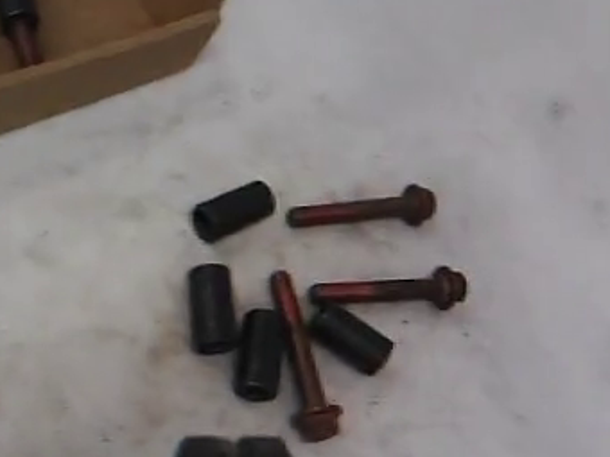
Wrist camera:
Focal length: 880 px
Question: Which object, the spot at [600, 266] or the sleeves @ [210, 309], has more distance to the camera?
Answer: I think the spot at [600, 266].

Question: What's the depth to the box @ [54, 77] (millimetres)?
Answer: The camera is 346 mm from the box @ [54, 77].

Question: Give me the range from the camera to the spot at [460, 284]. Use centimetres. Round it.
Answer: Estimated at 41 cm.

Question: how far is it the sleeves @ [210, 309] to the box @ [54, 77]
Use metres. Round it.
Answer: Close to 0.11 m.

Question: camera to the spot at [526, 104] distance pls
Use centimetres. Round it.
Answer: Its depth is about 51 cm.

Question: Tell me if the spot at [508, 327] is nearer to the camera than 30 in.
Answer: yep

